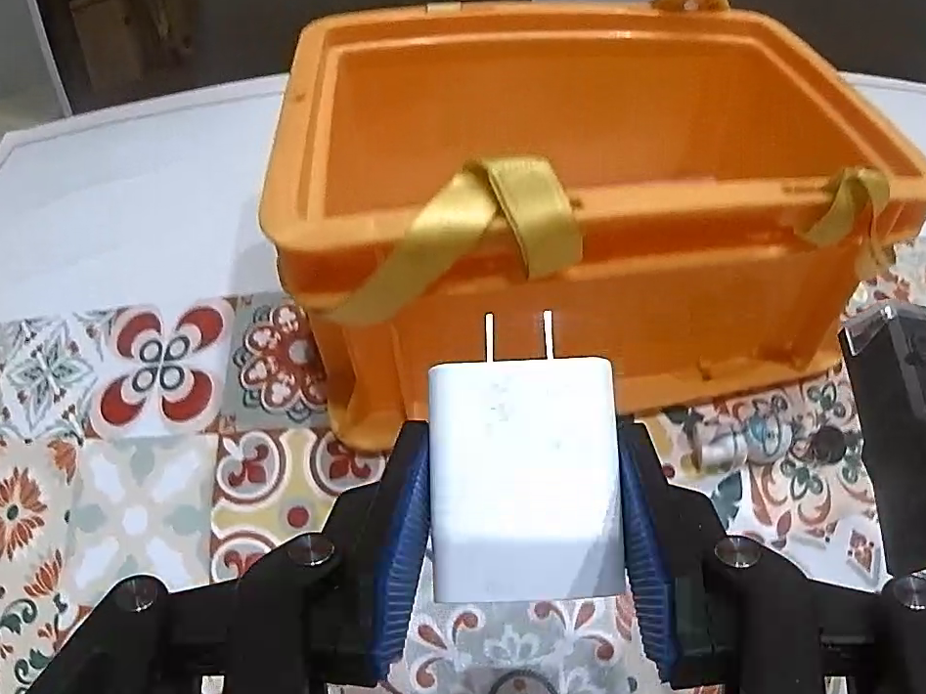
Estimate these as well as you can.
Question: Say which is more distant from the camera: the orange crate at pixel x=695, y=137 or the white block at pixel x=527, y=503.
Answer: the orange crate

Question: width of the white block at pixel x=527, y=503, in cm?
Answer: 3.4 centimetres

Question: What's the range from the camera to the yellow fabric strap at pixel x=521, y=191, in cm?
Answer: 18.7 centimetres

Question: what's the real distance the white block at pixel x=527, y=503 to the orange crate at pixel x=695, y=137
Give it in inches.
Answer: 13.7 inches

